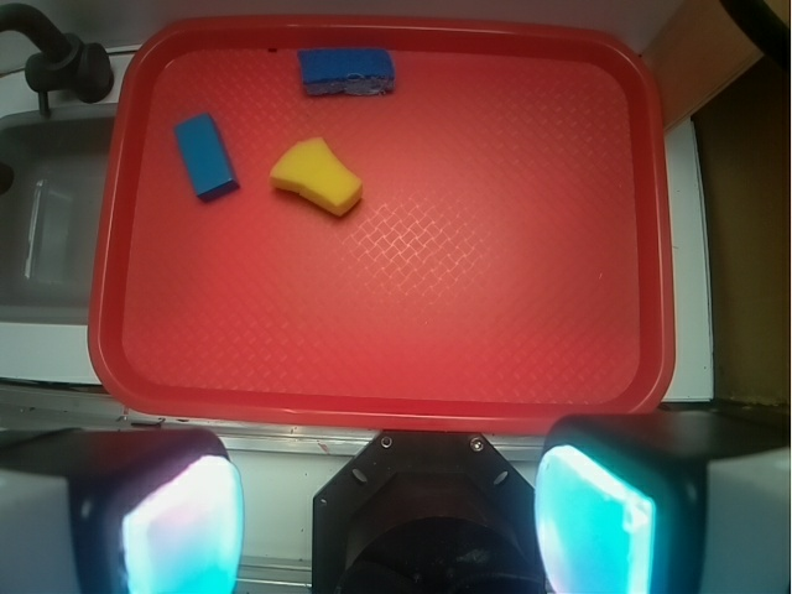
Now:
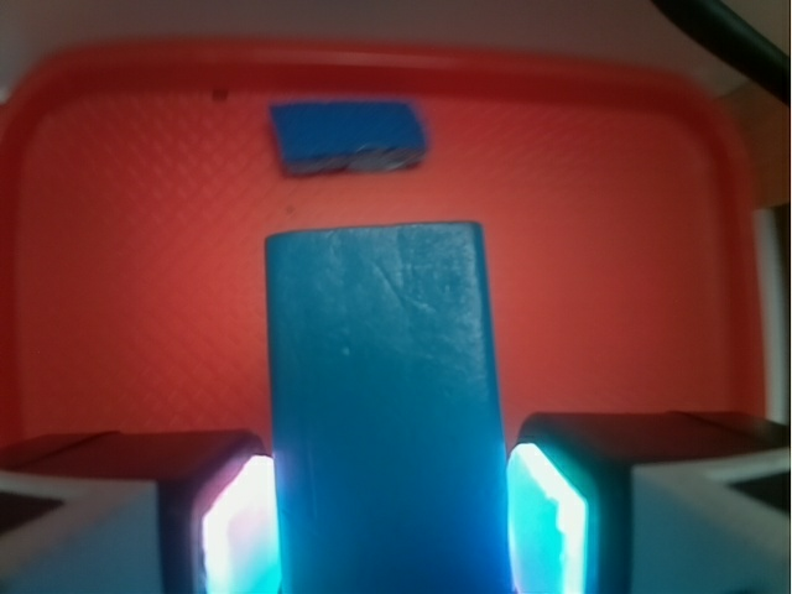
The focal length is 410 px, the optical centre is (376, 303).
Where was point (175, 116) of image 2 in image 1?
[244, 62]
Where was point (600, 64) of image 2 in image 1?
[529, 23]
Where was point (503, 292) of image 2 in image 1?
[444, 174]
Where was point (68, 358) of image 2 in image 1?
[168, 196]
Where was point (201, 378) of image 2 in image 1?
[243, 212]
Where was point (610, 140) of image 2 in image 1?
[538, 76]
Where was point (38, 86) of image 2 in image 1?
[168, 41]
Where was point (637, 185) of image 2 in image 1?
[559, 107]
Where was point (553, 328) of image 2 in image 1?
[481, 201]
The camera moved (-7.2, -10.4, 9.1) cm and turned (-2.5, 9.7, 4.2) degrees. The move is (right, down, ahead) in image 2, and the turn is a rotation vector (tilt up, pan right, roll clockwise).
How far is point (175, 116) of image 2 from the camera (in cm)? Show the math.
Same point in image 1: (244, 62)
Lens distortion: too large to triangulate
Depth by eye ~ 18.7 cm
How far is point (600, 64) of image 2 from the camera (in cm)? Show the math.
Same point in image 1: (529, 23)
Lens distortion: too large to triangulate
Depth by eye ~ 20.9 cm
